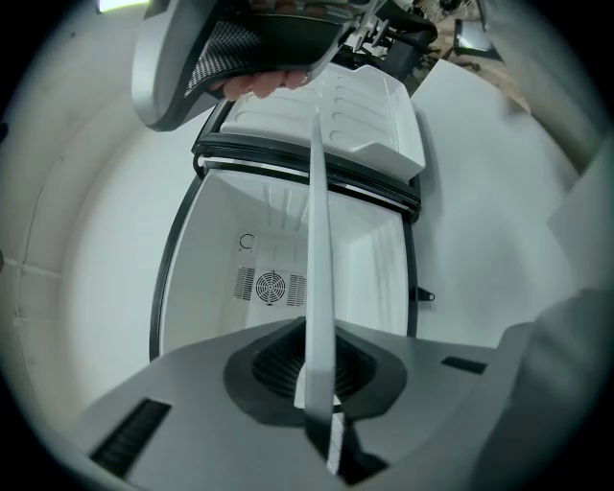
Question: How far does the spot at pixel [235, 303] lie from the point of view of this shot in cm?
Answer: 35.1 centimetres.

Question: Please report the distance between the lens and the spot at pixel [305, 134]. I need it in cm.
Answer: 20.4 centimetres.

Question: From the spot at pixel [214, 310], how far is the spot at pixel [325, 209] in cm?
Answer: 34.0 centimetres.

